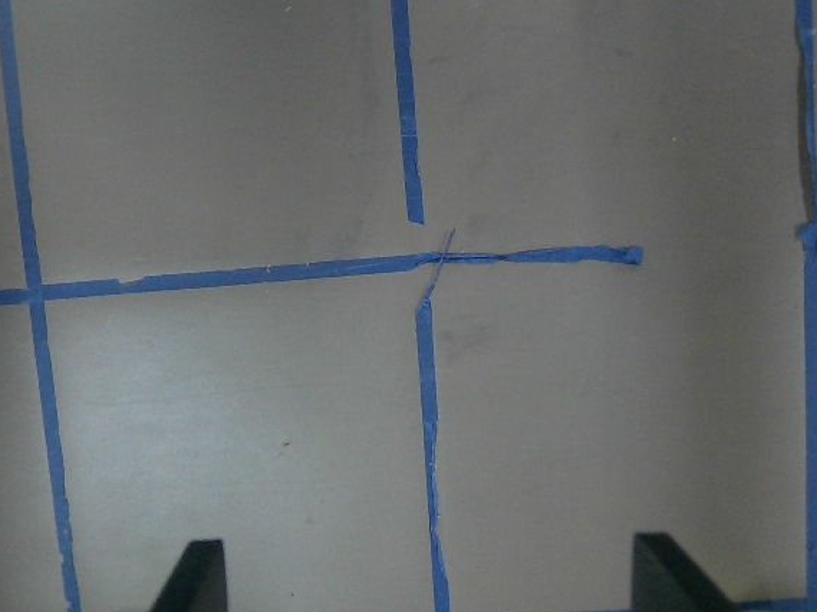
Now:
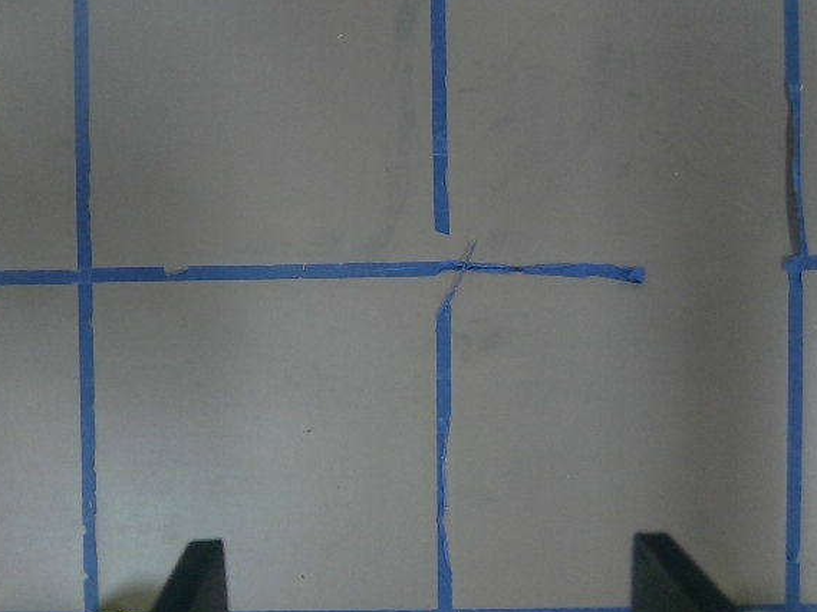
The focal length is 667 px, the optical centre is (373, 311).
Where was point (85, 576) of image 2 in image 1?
[67, 605]
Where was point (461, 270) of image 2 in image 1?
[440, 262]
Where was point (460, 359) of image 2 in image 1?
[444, 359]
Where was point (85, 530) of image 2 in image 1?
[62, 559]
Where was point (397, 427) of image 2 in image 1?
[380, 435]
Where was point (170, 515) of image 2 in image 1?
[148, 538]
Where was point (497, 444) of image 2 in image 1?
[489, 447]
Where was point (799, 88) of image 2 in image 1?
[811, 32]
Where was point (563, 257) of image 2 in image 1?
[551, 241]
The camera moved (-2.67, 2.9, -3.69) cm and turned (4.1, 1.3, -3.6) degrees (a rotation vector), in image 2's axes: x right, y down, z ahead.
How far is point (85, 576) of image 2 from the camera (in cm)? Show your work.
Match in image 1: (67, 605)
Lens distortion: small
Without the rotation = (67, 605) rotated by (-4.1, -1.3, 3.6) degrees = (17, 646)
Shift in y = 646 - 576 = 70 px
Pixels from centre = 646 - 311 = 335 px
Depth = (focal length * move down - pixels from centre * move ahead) / shift = (667 * 2.9 - 335 * (-3.69)) / 70 = (1934.3 - (-1236.15)) / 70 = 3170.45 / 70 = 45.3 cm
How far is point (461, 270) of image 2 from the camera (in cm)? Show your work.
Match in image 1: (440, 262)
Lens distortion: small
Without the rotation = (440, 262) rotated by (-4.1, -1.3, 3.6) degrees = (426, 314)
Shift in y = 314 - 270 = 44 px
Pixels from centre = 314 - 311 = 3 px
Depth = (focal length * move down - pixels from centre * move ahead) / shift = (667 * 2.9 - 3 * (-3.69)) / 44 = (1934.3 - (-11.07)) / 44 = 1945.37 / 44 = 44.2 cm
